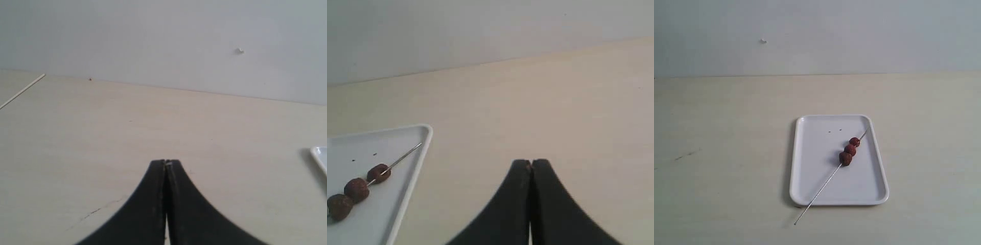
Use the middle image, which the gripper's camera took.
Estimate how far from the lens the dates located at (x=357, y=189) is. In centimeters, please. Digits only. 38.1
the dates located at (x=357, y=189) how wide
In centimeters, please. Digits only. 2.9
